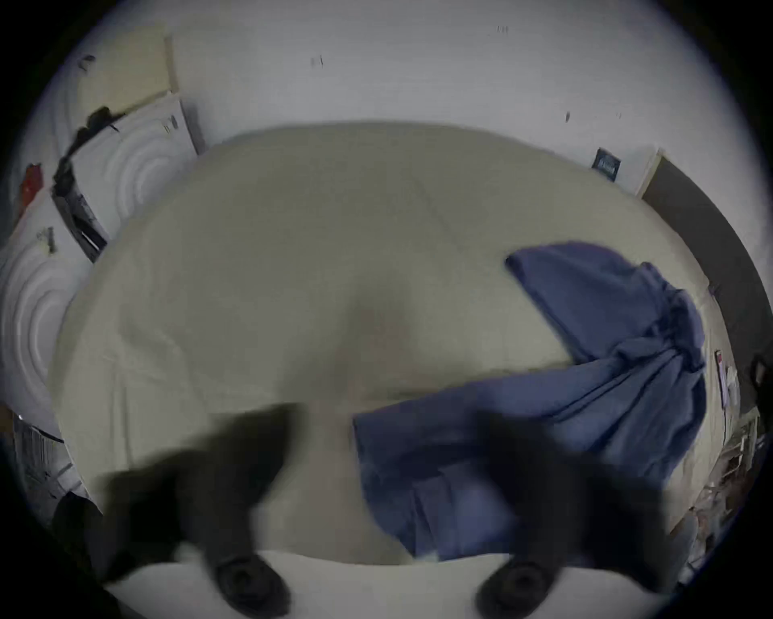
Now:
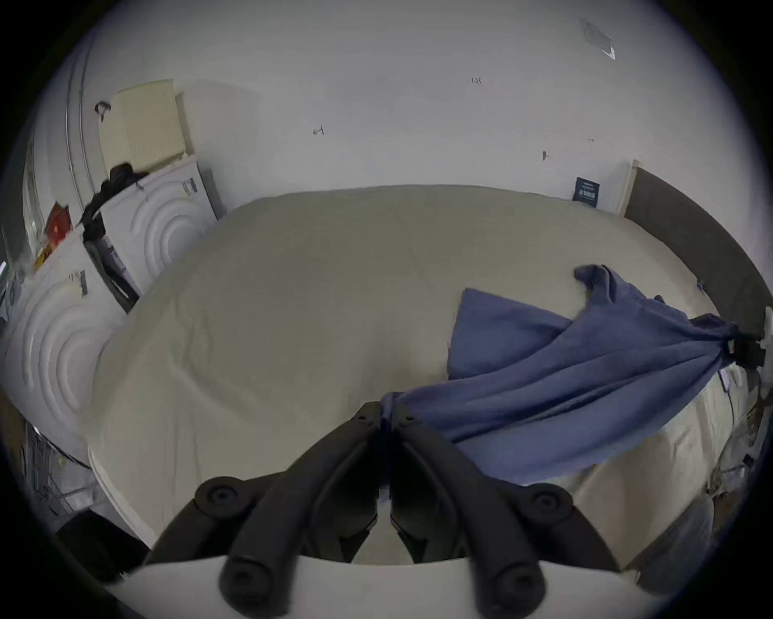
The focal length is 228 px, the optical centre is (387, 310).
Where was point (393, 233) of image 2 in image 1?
[397, 159]
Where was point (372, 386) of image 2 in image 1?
[358, 365]
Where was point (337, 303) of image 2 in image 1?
[313, 231]
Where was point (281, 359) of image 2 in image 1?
[222, 313]
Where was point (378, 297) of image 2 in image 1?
[374, 226]
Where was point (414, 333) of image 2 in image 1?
[429, 280]
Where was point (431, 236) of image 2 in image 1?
[447, 166]
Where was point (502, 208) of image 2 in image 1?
[526, 157]
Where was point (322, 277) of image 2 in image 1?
[298, 200]
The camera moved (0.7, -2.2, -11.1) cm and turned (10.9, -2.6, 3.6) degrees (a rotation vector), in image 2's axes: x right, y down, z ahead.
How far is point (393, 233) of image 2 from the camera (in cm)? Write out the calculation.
Same point in image 1: (397, 159)
Lens distortion: too large to triangulate
Estimated depth ≈ 49.4 cm
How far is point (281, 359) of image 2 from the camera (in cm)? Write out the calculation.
Same point in image 1: (222, 313)
Lens distortion: too large to triangulate
Estimated depth ≈ 27.4 cm
